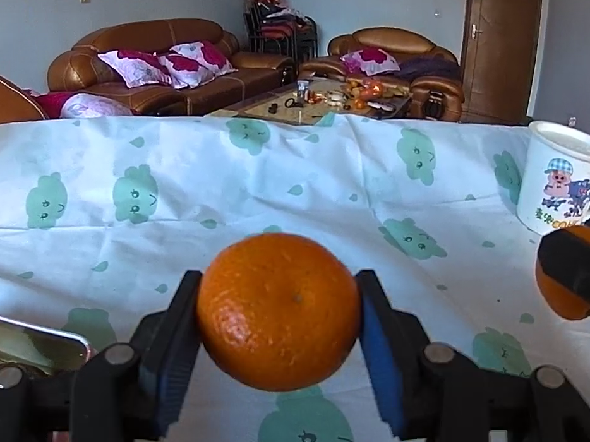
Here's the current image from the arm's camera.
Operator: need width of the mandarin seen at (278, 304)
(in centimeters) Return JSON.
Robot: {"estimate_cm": 4}
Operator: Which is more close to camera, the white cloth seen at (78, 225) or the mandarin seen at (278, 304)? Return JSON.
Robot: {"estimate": "mandarin"}
